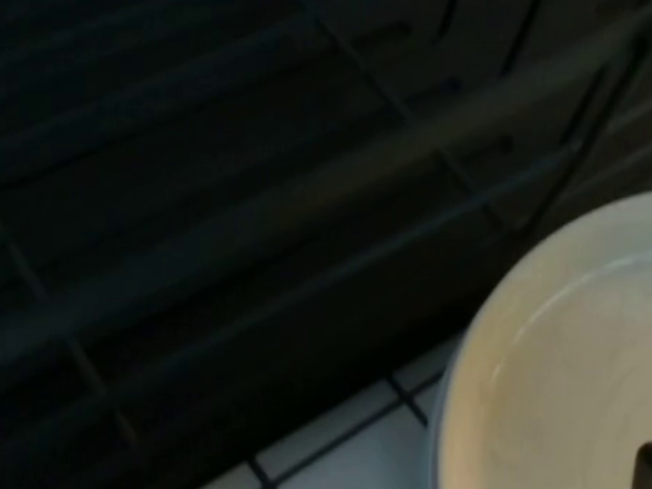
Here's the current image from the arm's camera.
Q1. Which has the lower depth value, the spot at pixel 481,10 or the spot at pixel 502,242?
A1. The spot at pixel 502,242

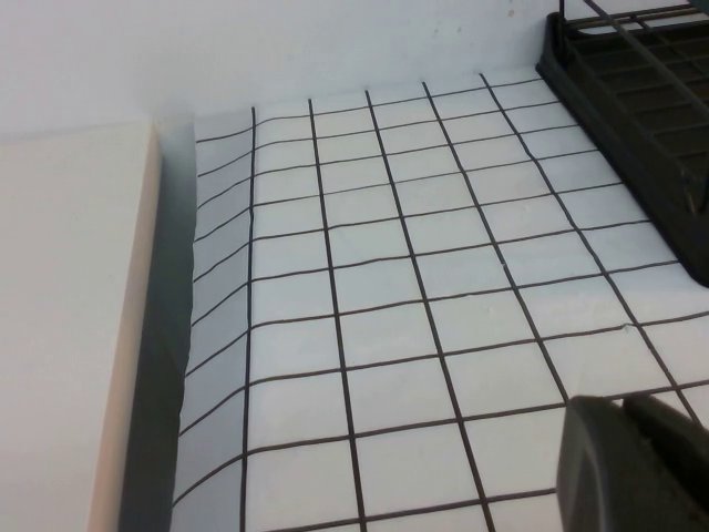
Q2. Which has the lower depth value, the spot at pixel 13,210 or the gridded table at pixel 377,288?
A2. The gridded table at pixel 377,288

